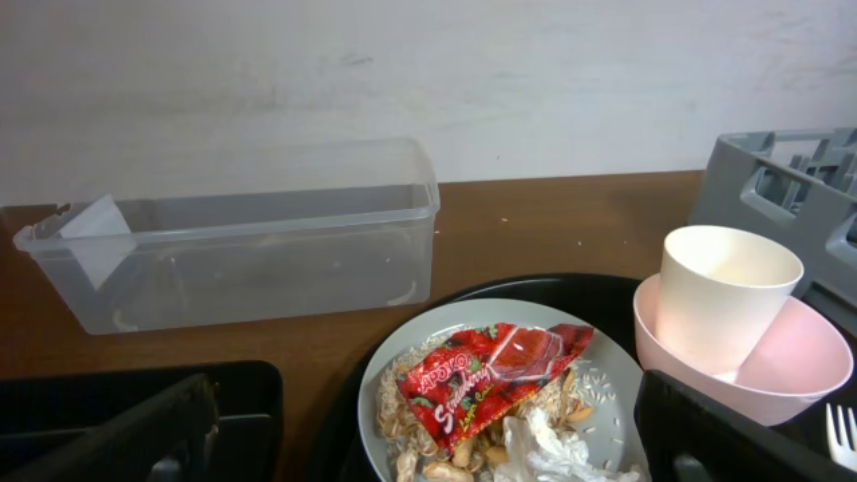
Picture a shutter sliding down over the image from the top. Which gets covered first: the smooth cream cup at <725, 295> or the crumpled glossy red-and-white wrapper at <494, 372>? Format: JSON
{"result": "the smooth cream cup"}

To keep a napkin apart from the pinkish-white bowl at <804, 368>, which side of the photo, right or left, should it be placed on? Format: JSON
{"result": "left"}

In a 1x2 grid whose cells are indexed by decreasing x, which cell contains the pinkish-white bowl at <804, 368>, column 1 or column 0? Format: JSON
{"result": "column 0"}

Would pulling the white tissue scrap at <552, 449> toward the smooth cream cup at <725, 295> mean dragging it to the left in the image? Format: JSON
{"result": "no"}

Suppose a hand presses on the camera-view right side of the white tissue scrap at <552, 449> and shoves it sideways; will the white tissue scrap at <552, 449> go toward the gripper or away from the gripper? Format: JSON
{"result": "toward the gripper"}

